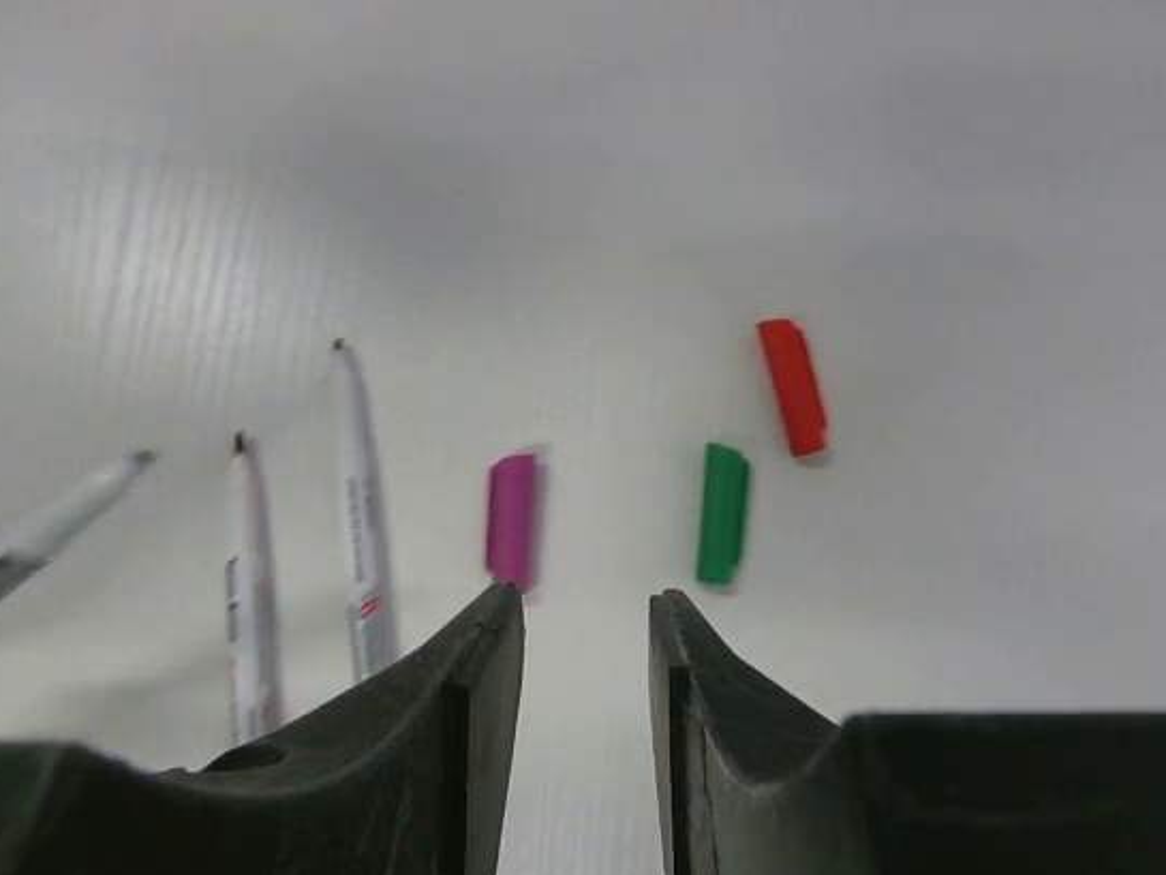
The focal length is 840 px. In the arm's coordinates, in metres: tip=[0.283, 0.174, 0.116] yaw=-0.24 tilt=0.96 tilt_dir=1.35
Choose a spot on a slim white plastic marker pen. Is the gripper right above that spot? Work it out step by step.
Slim white plastic marker pen: pixel (75, 503)
Spot straight below the gripper: (612, 586)
Offset right in the picture: about -0.158 m
Offset up in the picture: about 0.022 m
Picture right, in the arm's axes = (cos(yaw), sin(yaw)) = (cos(-0.24), sin(-0.24)) = (0.971, -0.238)
Picture up, in the arm's axes = (-sin(yaw), cos(yaw)) = (0.238, 0.971)
Move = offset right * picture right + offset up * picture up = -0.158 * (0.971, -0.238) + 0.022 * (0.238, 0.971) = (-0.148, 0.059) m
Target = tip + move = (0.283, 0.174) + (-0.148, 0.059) = (0.135, 0.233) m
Length of the move = sqrt((-0.148)^2 + 0.059^2) = 0.159 m
Lined up (within 0.02 m)? 0.159 >= 0.02, so no
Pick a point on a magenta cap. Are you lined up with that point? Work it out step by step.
Magenta cap: pixel (512, 482)
Spot straight below the gripper: (612, 586)
Offset right in the picture: about -0.030 m
Offset up in the picture: about 0.030 m
Picture right, in the arm's axes = (cos(yaw), sin(yaw)) = (cos(-0.24), sin(-0.24)) = (0.971, -0.238)
Picture up, in the arm's axes = (-sin(yaw), cos(yaw)) = (0.238, 0.971)
Move = offset right * picture right + offset up * picture up = -0.030 * (0.971, -0.238) + 0.030 * (0.238, 0.971) = (-0.022, 0.036) m
Target = tip + move = (0.283, 0.174) + (-0.022, 0.036) = (0.261, 0.210) m
Length of the move = sqrt((-0.022)^2 + 0.036^2) = 0.042 m
Lined up (within 0.02 m)? 0.042 >= 0.02, so no
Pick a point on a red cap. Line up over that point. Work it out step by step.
Red cap: pixel (784, 343)
Spot straight below the gripper: (612, 586)
Offset right in the picture: about 0.050 m
Offset up in the picture: about 0.073 m
Picture right, in the arm's axes = (cos(yaw), sin(yaw)) = (cos(-0.24), sin(-0.24)) = (0.971, -0.238)
Picture up, in the arm's axes = (-sin(yaw), cos(yaw)) = (0.238, 0.971)
Move = offset right * picture right + offset up * picture up = 0.050 * (0.971, -0.238) + 0.073 * (0.238, 0.971) = (0.066, 0.059) m
Target = tip + move = (0.283, 0.174) + (0.066, 0.059) = (0.349, 0.233) m
Length of the move = sqrt(0.066^2 + 0.059^2) = 0.089 m
Already lined up (within 0.02 m)? 0.089 >= 0.02, so no
